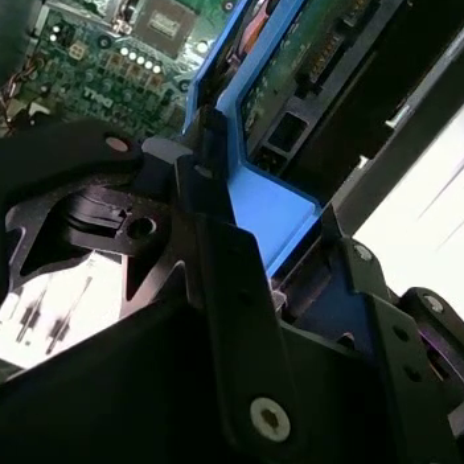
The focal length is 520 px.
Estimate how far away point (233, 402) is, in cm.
6.5
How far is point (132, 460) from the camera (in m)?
0.061
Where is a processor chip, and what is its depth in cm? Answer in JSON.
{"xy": [165, 24], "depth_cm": 41.3}
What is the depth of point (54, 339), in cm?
59.7
